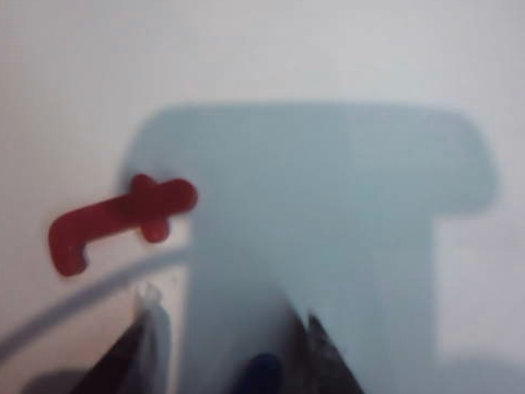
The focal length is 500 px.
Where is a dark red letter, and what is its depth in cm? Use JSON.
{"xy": [120, 220], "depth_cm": 10.5}
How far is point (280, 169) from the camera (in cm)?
11.2
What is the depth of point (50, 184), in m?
0.111
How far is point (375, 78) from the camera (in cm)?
11.6
